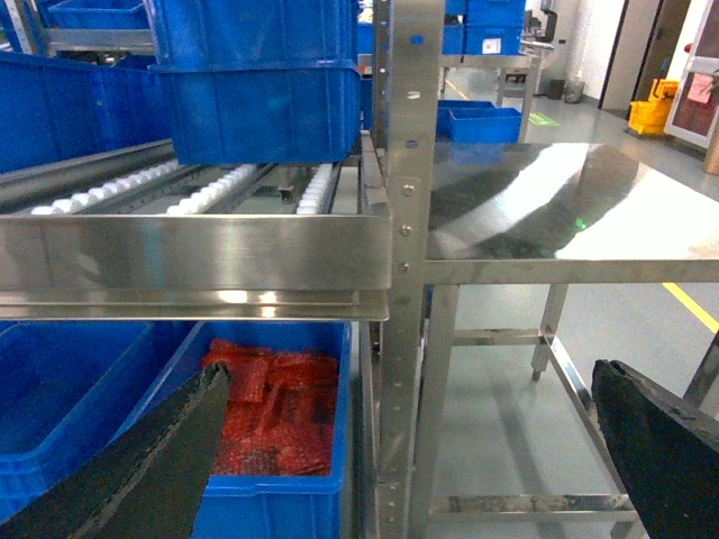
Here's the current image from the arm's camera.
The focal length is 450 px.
Do you think the point at (401, 108) or the point at (269, 126) is closer to the camera? Answer: The point at (401, 108)
Between the point at (76, 110) and the point at (28, 135), what's closest to the camera? Answer: The point at (28, 135)
From the camera, how far is the red-part bin at pixel (281, 494) in millimeters? Answer: About 606 millimetres
Less than 34 millimetres between the lens and the point at (183, 478)? Answer: Nope
